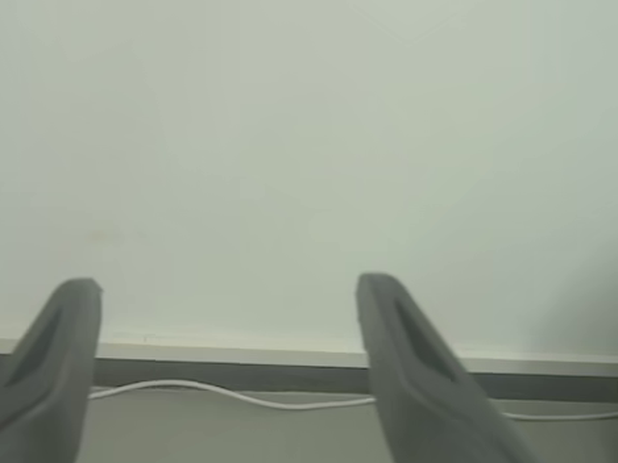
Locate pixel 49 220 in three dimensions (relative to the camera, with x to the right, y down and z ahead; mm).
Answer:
(-287, -13, 690)

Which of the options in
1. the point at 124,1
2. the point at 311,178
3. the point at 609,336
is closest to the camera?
the point at 124,1

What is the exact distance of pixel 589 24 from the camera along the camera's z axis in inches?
25.77

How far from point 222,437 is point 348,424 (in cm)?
16.2

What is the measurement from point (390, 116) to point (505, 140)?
0.13 metres

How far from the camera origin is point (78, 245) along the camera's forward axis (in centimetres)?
71.1

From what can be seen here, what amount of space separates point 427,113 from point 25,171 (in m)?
0.42

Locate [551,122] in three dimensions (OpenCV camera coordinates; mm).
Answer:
(252, -114, 705)

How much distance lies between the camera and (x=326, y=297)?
790 mm

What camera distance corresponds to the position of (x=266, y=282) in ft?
2.52

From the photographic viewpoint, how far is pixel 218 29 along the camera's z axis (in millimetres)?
611

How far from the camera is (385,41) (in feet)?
2.09

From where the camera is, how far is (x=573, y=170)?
73.7 cm

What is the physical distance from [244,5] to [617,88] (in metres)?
0.39

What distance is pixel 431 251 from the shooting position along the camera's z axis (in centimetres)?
77.2

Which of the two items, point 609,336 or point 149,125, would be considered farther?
point 609,336

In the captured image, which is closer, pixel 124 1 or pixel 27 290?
pixel 124 1

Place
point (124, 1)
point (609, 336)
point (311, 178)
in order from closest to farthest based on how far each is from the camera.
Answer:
point (124, 1)
point (311, 178)
point (609, 336)

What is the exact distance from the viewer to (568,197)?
0.76 m

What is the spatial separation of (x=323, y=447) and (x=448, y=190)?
33.6cm

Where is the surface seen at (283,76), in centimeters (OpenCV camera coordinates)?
(-2.5, -15.4, 64.4)

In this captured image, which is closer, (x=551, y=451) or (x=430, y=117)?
(x=430, y=117)

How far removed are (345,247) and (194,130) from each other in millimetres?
224
